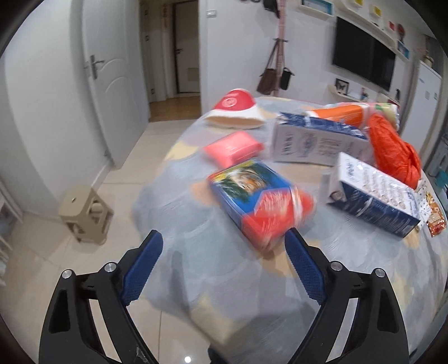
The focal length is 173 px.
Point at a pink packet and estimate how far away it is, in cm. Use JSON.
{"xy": [234, 147], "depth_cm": 19.6}
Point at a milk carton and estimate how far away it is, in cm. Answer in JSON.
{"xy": [319, 140], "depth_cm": 18.2}
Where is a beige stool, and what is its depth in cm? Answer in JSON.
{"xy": [86, 214], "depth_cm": 70.4}
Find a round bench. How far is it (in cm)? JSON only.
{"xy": [224, 294], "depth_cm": 10.7}
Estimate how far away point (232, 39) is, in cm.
117.8
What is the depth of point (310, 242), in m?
0.133
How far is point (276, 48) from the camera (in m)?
1.071
